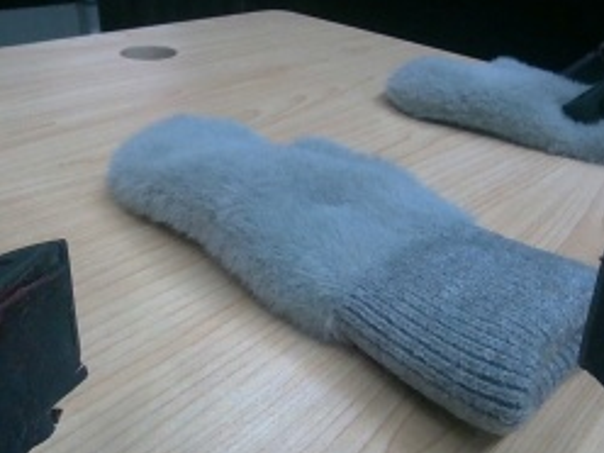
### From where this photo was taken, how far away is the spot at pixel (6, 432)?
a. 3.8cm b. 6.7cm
b.

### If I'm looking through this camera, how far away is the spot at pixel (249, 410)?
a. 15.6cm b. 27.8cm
a.

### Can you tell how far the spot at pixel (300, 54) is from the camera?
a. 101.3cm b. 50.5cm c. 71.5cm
b.

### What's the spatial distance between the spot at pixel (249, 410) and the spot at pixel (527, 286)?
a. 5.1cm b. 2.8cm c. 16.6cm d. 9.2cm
d.

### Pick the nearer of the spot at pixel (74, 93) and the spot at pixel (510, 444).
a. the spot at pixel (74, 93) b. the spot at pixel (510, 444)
b.

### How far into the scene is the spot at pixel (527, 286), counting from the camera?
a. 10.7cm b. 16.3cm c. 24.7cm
b.

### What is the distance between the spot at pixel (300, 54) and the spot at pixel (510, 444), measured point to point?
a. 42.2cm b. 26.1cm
a.

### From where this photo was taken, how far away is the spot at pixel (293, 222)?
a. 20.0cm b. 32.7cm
a.

